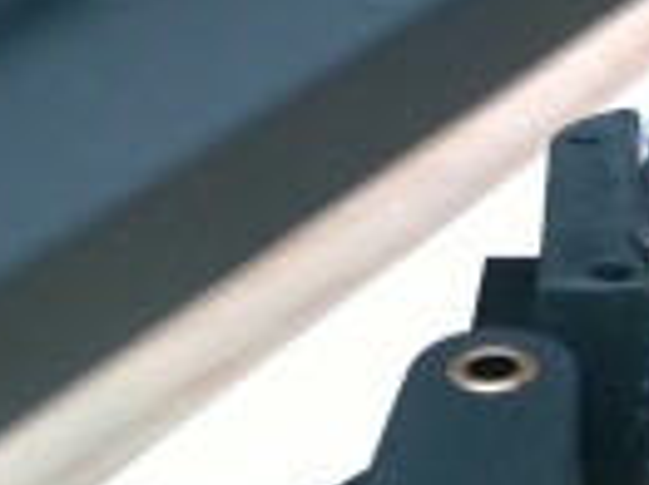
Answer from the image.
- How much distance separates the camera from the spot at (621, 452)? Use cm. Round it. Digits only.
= 7
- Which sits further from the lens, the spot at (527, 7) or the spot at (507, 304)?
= spot at (527, 7)
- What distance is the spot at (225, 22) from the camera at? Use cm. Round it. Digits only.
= 18
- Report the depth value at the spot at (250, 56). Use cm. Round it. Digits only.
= 18
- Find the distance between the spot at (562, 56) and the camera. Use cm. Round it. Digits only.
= 17
